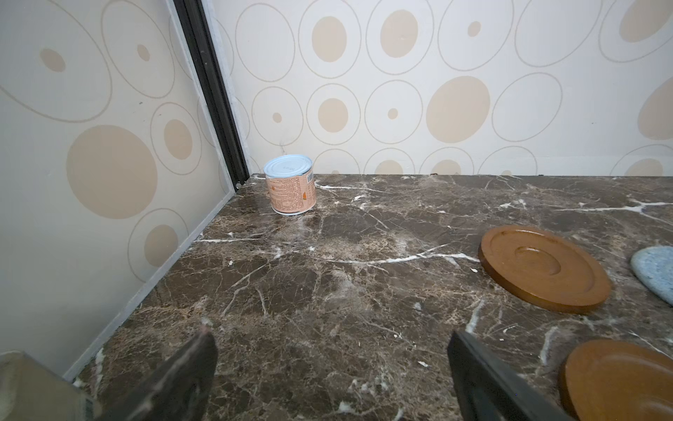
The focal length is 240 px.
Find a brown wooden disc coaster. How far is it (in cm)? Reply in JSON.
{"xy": [536, 264], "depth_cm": 25.3}
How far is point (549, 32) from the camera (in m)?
0.351
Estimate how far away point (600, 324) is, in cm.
20.4
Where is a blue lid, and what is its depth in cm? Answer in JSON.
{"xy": [288, 165], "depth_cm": 36.0}
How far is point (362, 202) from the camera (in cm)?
37.8
